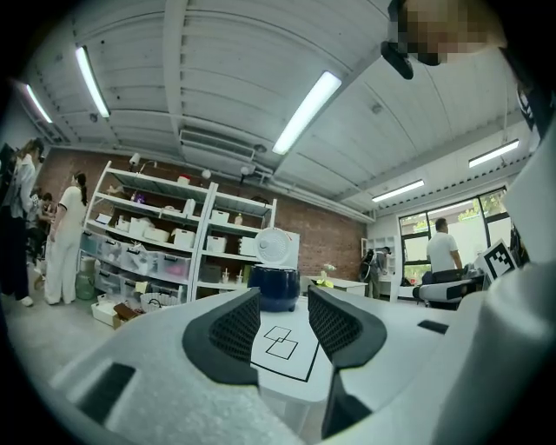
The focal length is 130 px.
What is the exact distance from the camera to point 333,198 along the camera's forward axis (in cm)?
360.5

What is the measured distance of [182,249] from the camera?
141.6 cm

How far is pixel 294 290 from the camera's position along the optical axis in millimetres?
600

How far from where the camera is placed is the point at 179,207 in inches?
78.41

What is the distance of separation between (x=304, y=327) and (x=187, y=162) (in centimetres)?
295.3

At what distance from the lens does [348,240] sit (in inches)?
147.20

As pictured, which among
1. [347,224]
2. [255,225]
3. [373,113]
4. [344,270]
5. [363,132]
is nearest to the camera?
[373,113]

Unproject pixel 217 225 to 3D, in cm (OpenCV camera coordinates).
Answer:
(-92.2, 4.3, 175.7)

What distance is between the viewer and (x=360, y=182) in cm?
278.3

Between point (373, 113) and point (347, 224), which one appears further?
point (347, 224)

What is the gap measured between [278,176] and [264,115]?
58.24 inches

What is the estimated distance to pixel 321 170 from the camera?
8.502ft

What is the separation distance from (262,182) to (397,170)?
2753mm

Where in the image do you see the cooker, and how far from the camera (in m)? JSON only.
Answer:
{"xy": [274, 286], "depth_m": 0.564}

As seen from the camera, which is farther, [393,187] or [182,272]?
[393,187]

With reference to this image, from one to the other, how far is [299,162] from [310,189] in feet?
3.48

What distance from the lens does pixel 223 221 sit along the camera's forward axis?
1.77 meters

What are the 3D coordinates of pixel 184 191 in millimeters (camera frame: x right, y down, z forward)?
(-1500, -474, 1717)
